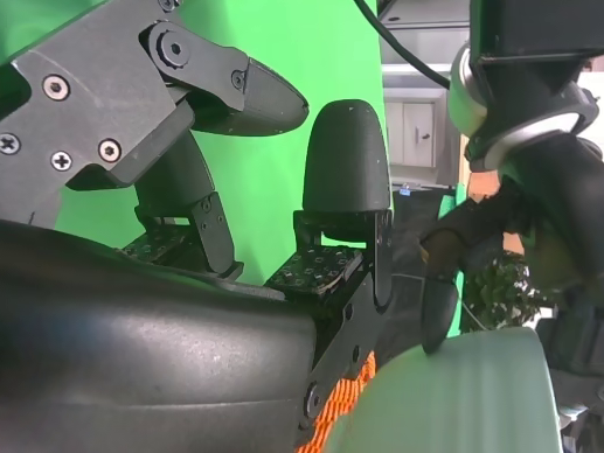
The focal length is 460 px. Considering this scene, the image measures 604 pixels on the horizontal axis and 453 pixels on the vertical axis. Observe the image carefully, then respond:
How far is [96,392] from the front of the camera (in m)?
0.067

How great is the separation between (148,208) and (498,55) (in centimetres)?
13.5

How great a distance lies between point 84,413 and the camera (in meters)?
0.066

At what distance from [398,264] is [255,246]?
82.4 centimetres

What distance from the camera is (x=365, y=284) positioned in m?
0.143

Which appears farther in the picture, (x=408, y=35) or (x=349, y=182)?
(x=408, y=35)

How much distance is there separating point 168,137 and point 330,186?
6.1cm

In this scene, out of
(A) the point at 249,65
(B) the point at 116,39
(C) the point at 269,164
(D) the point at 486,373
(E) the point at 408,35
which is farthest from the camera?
(E) the point at 408,35

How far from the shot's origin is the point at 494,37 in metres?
0.148

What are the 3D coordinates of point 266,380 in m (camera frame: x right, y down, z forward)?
(-0.007, 0.029, 0.087)

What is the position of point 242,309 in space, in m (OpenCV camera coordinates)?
(-0.011, 0.015, 0.085)

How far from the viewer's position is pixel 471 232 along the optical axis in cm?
23.4

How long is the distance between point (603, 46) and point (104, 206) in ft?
0.730

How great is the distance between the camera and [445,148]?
2.189 meters

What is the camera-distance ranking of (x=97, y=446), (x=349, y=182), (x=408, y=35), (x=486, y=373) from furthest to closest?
(x=408, y=35) → (x=486, y=373) → (x=349, y=182) → (x=97, y=446)

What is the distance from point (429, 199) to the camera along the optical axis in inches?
51.03

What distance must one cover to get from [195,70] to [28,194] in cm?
4.7

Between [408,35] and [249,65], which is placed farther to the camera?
[408,35]

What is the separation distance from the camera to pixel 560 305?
0.225m

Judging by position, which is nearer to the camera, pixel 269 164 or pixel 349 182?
pixel 349 182

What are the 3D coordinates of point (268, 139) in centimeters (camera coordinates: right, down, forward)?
(-2.8, -7.3, 38.1)

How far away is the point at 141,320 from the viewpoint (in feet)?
0.233

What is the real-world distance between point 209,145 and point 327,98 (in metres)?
0.233
